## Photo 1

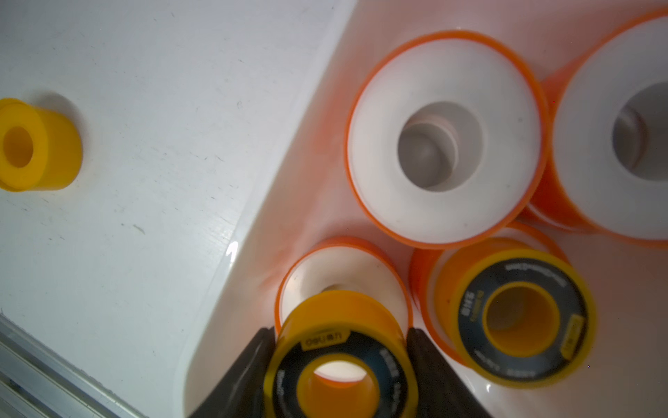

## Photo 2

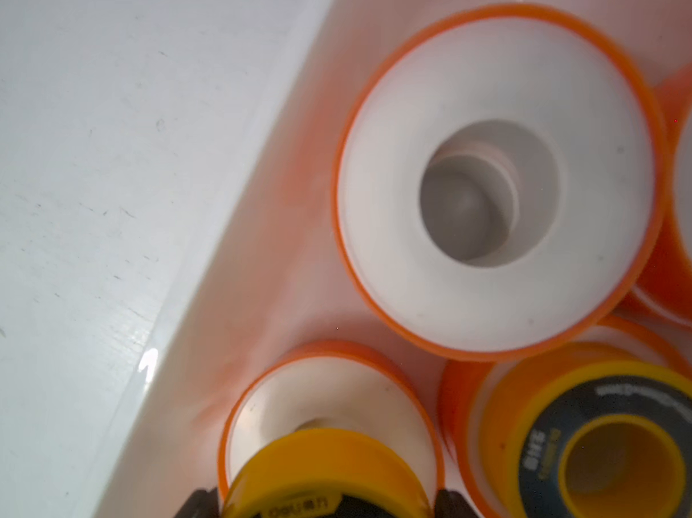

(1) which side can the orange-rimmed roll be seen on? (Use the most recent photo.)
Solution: right
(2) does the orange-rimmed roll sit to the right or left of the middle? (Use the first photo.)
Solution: right
